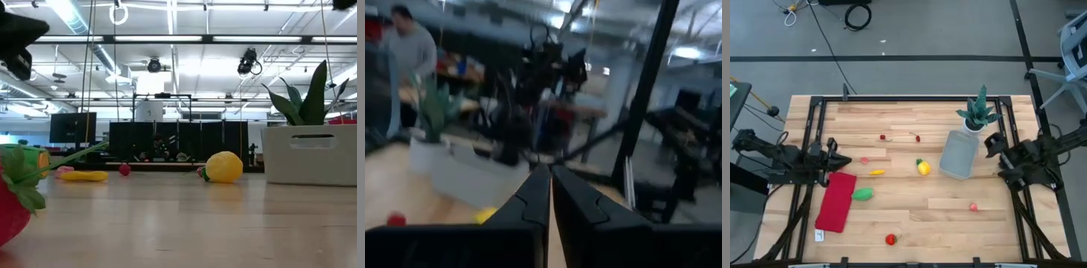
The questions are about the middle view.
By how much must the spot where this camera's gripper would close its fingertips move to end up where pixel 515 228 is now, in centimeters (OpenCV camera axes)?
(-0.8, -0.6, -7.5)

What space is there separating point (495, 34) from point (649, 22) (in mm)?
2820

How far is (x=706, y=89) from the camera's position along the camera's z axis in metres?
4.591

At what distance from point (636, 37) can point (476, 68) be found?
10.045ft

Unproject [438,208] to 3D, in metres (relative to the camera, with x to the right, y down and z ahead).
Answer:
(-0.203, 0.145, 0.452)

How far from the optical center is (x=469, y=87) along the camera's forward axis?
476.9cm

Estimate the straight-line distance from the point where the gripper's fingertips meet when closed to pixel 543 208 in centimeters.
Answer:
4.3

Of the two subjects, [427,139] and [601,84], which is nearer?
[427,139]

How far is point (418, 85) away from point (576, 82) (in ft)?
1.289

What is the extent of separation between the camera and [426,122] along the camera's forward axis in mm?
569

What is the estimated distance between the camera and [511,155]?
0.761 m

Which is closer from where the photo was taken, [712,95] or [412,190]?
[412,190]

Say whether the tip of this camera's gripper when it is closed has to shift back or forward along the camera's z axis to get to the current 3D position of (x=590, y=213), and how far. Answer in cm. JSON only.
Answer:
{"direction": "back", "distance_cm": 4.5}

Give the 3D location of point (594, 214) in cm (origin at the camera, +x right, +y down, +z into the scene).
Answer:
(1.3, 2.1, 6.4)

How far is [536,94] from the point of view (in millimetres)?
655

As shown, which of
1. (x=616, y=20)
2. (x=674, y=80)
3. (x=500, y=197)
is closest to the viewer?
(x=500, y=197)

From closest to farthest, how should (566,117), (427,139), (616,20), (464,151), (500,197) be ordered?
1. (500,197)
2. (427,139)
3. (464,151)
4. (566,117)
5. (616,20)

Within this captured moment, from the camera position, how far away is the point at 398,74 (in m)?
1.476

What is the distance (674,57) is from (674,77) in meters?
0.351

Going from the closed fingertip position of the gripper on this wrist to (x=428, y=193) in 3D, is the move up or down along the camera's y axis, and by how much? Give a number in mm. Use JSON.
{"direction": "down", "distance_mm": 106}

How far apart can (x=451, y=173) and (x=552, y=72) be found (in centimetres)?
33.2

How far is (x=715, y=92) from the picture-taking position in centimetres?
458.2

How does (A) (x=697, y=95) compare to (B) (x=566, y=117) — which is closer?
(B) (x=566, y=117)

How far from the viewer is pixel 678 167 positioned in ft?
2.787

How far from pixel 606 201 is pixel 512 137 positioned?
691 mm

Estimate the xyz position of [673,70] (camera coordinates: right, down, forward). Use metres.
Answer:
(2.427, -1.193, 4.658)

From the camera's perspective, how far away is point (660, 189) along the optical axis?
0.835m
